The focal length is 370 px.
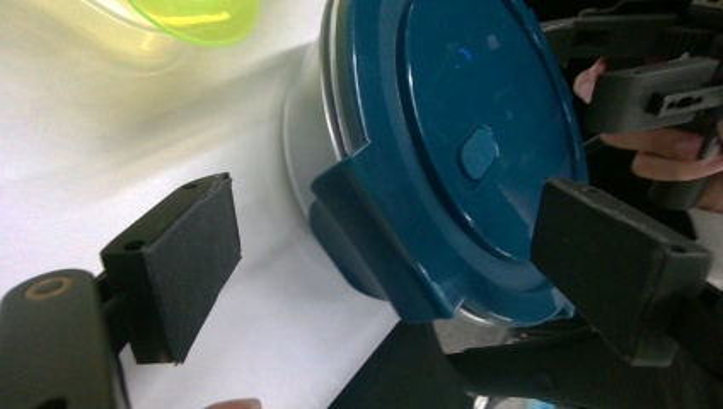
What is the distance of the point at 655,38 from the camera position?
185 millimetres

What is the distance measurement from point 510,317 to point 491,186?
4.2cm

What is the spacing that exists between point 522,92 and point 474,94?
3.6cm

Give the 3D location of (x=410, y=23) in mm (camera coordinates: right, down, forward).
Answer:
(15, -55, 111)

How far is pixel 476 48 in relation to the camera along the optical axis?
5.25 inches

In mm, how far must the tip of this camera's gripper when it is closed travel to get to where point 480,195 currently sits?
32

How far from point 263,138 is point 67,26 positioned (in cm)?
7.0

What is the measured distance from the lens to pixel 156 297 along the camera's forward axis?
0.213 feet

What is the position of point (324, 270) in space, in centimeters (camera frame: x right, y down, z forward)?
(-1.6, 2.8, 15.7)

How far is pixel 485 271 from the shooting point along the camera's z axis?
101 mm

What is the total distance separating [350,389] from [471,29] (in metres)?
0.147

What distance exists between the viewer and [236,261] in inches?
3.98

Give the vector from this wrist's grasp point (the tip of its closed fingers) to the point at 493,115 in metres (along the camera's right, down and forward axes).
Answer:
(0.042, -0.027, 0.023)

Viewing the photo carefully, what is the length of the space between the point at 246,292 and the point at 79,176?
63 millimetres

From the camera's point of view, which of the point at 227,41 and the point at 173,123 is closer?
the point at 227,41

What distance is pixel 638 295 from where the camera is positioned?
6.9cm

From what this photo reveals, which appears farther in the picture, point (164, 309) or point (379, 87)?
point (379, 87)

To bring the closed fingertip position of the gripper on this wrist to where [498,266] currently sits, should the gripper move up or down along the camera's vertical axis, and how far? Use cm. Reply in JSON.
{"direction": "down", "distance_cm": 2.2}

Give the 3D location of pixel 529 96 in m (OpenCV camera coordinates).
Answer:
(0.069, -0.045, 0.152)

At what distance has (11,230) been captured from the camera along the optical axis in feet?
0.319

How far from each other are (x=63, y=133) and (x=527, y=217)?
14.4 centimetres

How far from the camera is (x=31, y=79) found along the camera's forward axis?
4.21 inches

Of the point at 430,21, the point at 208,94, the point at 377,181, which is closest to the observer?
the point at 377,181

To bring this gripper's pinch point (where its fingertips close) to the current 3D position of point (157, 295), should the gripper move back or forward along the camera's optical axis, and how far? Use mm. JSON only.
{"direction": "back", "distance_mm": 43}

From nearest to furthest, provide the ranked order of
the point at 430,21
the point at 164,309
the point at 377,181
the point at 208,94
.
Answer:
the point at 164,309
the point at 377,181
the point at 430,21
the point at 208,94

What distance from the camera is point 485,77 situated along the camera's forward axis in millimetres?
133

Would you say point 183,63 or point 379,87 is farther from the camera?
point 183,63
